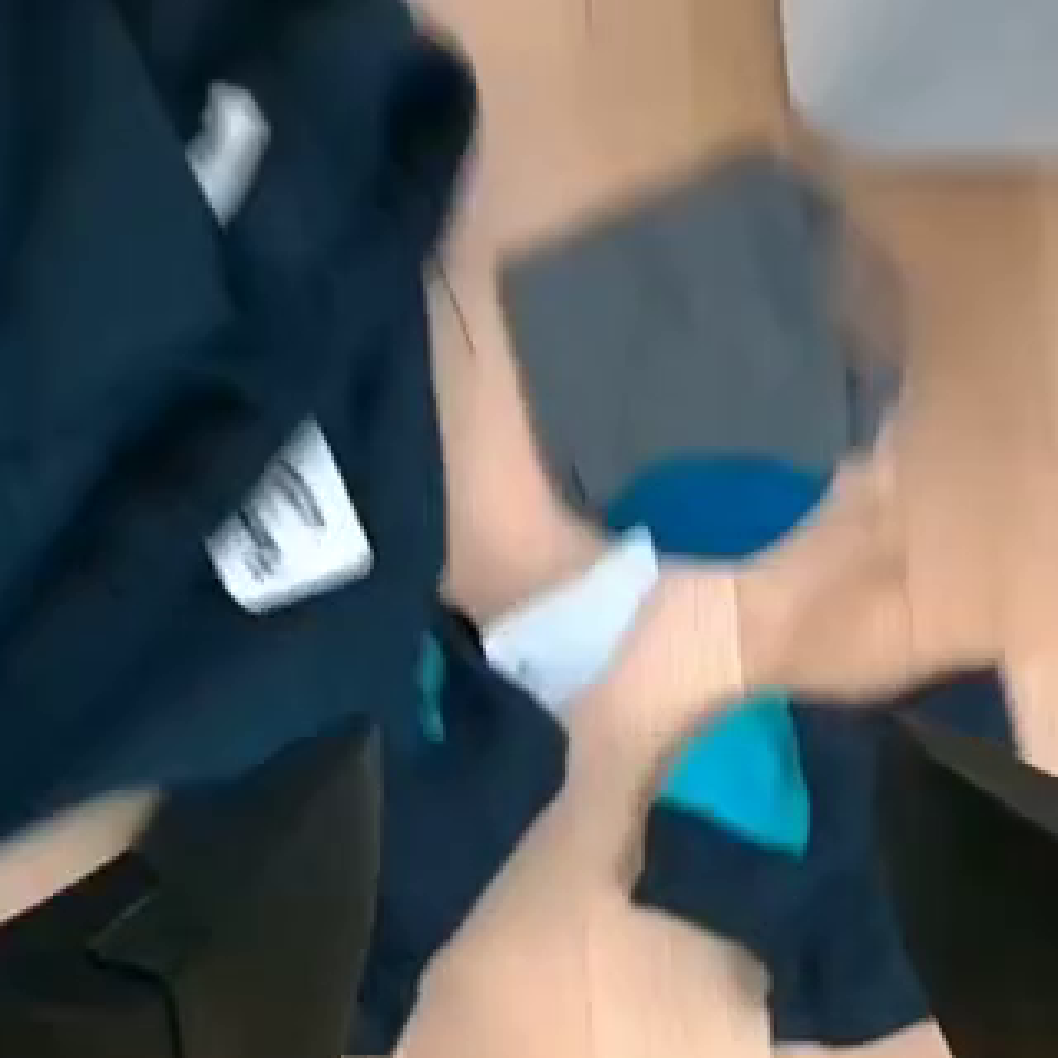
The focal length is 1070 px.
check: width of the garment at pixel <702, 315> < 16 cm? Answer yes or no. Yes.
Estimate how far from the lens the garment at pixel <702, 315> is. I need it in centimetres. Reply in plain English. Roughly 28.9 cm.
